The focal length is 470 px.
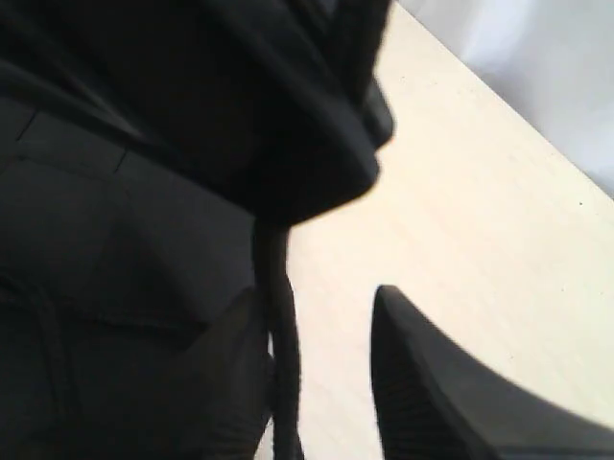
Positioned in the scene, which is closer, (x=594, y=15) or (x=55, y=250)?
(x=55, y=250)

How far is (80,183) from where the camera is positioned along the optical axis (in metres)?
0.182

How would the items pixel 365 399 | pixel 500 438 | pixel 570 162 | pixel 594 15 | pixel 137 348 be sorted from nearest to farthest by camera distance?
pixel 500 438 → pixel 137 348 → pixel 365 399 → pixel 594 15 → pixel 570 162

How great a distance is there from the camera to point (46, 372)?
15.1 cm

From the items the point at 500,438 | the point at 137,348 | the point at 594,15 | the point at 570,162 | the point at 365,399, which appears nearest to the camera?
the point at 500,438

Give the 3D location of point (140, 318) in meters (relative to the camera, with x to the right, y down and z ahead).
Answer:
(-0.058, 0.038, 0.166)

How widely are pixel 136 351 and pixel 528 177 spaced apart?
0.299 m

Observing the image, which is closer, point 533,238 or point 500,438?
point 500,438

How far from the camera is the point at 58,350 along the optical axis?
0.155m

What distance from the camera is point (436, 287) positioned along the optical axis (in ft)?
0.919

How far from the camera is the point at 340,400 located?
0.232 meters

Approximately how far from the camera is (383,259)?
279 millimetres

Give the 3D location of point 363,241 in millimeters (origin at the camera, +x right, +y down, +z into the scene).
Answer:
(34, 18, 281)

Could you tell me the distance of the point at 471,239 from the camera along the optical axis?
30.6 centimetres

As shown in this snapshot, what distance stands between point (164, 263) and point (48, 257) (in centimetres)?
3.9

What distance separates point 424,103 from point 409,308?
0.924ft

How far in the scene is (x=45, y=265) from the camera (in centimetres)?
16.5

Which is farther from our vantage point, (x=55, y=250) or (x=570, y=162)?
(x=570, y=162)

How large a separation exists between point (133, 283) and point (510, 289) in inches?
8.95

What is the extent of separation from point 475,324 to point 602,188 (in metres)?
0.181

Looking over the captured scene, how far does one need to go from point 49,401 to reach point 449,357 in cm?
12.7

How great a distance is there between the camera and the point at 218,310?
175mm

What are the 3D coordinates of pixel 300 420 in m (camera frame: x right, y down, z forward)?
(-0.002, 0.098, 0.222)
